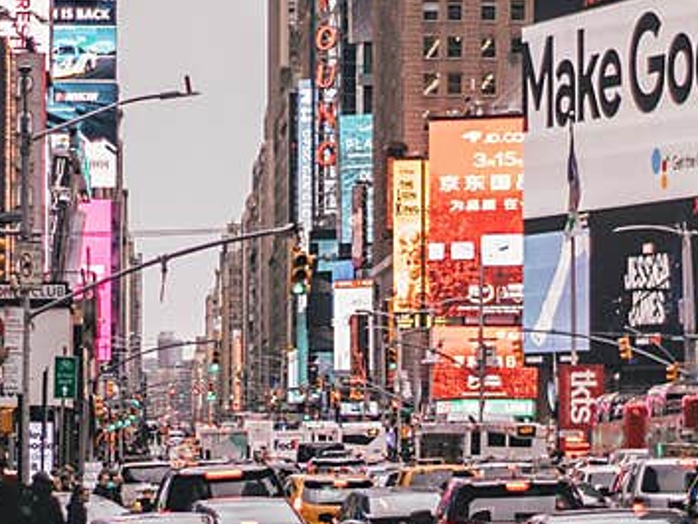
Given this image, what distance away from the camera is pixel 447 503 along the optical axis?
2643 centimetres

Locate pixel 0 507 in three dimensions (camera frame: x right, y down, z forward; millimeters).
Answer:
(-4558, 3207, 29914)

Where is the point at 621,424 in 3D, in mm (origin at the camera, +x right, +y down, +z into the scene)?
(8166, 4856, 68959)

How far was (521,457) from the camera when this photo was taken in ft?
230

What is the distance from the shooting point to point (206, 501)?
31747 mm

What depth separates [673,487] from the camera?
1472 inches

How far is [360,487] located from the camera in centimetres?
4270

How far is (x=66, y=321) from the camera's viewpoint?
5606cm

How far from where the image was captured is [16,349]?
41.6m

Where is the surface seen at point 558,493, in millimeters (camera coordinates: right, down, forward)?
(2408, 2657, 26407)

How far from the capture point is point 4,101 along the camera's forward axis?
260 feet

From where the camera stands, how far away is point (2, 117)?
78.7 metres
